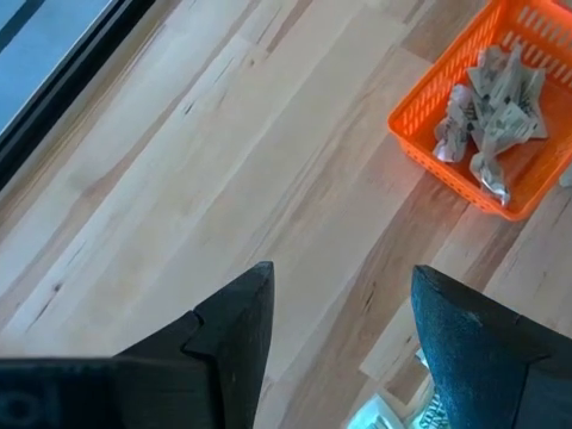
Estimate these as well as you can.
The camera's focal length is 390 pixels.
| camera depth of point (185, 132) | 14.4 inches. |
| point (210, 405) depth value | 2.6 inches. |
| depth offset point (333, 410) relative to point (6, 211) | -3.7 inches. |
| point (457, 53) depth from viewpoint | 11.0 inches. |
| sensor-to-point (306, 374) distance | 11.8 inches. |
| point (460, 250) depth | 11.6 inches. |
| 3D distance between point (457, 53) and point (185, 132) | 9.5 inches. |
